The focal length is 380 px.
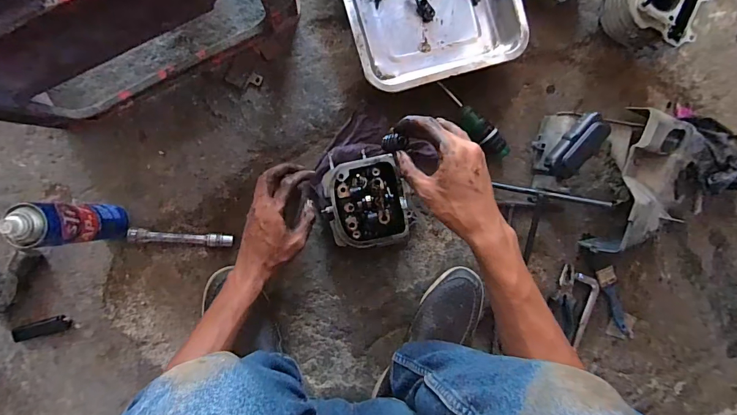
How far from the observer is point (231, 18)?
58.6cm

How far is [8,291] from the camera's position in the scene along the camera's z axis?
0.556m

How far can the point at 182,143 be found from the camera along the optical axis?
0.594m

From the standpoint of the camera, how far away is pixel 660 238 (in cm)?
71.0

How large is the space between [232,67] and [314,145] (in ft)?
0.565

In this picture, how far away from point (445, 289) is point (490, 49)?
1.283 ft

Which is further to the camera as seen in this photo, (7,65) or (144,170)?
(144,170)

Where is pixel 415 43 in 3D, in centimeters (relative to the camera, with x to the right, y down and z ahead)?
(7.4, -25.6, 59.7)

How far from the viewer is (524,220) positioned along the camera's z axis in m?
0.646

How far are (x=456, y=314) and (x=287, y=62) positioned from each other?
1.591ft

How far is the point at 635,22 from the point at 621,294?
0.467 meters

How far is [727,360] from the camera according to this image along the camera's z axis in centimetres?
76.3

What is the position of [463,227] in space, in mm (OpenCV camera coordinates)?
(102, 21, 412)

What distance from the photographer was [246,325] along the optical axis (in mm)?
568

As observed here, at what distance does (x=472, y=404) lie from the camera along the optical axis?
10.78 inches

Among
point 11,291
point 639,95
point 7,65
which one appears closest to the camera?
point 7,65

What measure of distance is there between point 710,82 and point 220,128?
842 millimetres

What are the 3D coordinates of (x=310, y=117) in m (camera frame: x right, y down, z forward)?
(-0.092, -0.144, 0.607)

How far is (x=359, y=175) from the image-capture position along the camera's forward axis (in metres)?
0.565

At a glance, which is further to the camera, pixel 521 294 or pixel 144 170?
pixel 144 170

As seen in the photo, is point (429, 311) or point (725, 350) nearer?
point (429, 311)

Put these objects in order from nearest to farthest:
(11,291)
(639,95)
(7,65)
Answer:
(7,65) → (11,291) → (639,95)

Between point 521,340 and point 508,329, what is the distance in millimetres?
16
